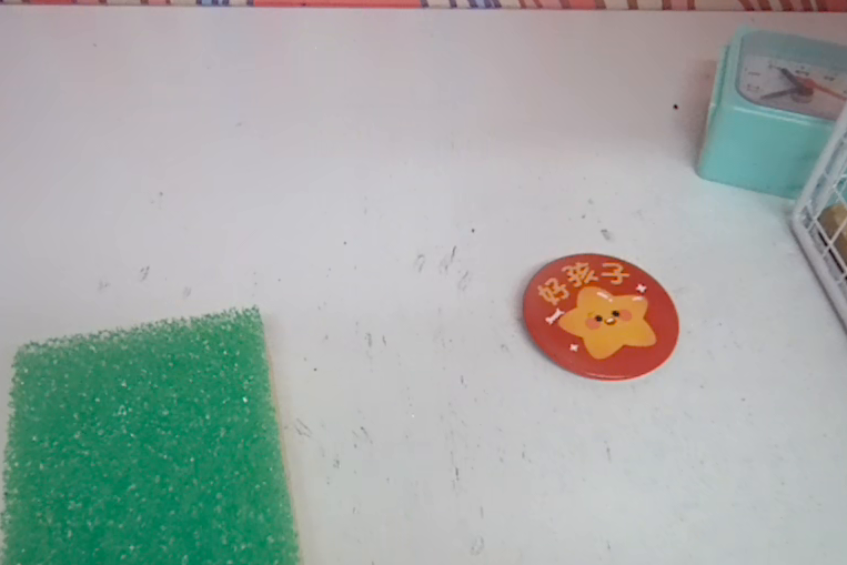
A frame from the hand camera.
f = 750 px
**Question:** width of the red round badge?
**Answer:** 4.9 cm.

